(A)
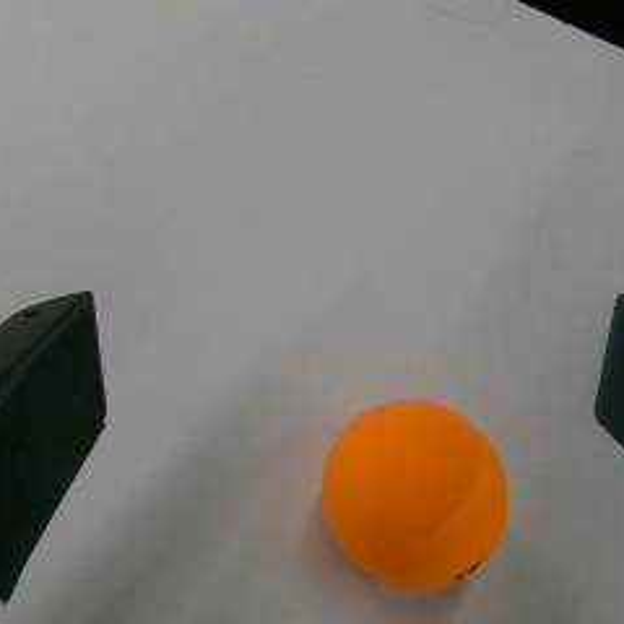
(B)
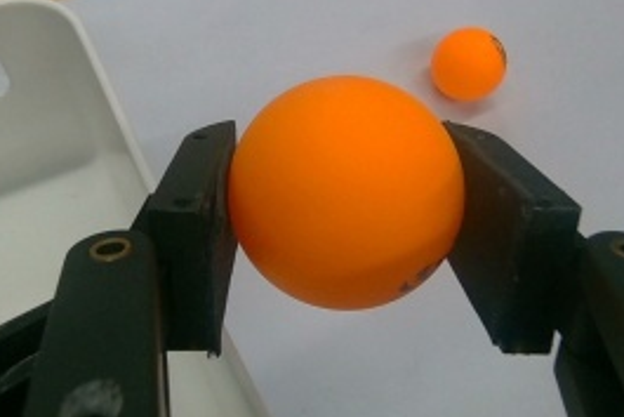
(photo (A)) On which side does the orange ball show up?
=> right
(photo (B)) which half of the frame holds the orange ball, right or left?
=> right
